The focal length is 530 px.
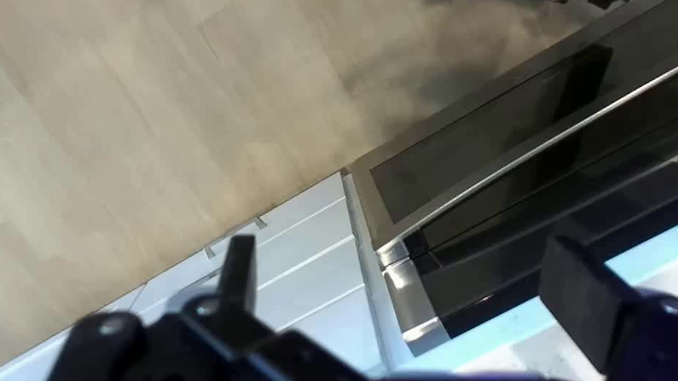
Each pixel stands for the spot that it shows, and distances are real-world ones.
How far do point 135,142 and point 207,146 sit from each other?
0.187m

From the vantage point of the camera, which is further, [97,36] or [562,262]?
[97,36]

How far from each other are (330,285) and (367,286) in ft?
0.269

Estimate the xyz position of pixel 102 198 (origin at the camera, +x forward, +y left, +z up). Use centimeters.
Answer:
(137.8, 63.3, -2.0)

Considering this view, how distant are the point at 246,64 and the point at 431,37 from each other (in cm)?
44.5

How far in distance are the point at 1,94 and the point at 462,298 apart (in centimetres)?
129.4

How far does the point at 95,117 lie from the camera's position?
1319 millimetres

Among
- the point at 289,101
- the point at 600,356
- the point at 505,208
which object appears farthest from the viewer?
the point at 289,101

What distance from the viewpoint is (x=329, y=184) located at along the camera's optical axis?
1262 millimetres

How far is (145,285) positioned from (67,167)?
37.6 cm

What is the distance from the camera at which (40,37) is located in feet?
4.142

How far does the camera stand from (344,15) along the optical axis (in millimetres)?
1264

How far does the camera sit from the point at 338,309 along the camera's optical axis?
2.173ft

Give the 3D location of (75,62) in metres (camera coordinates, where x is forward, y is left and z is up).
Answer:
(1.280, 0.657, 0.319)

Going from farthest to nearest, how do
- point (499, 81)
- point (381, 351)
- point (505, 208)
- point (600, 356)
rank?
point (499, 81) → point (505, 208) → point (381, 351) → point (600, 356)

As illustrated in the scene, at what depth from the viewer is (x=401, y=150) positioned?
1.119 metres

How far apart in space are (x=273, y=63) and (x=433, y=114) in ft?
1.348

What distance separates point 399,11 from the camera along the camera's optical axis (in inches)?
49.86

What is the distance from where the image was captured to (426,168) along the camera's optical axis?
0.900 m

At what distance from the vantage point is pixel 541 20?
4.216 feet

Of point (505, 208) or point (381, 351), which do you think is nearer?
point (381, 351)

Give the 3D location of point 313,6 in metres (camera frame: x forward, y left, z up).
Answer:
(1.256, 0.061, 0.435)

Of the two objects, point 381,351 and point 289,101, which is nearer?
point 381,351
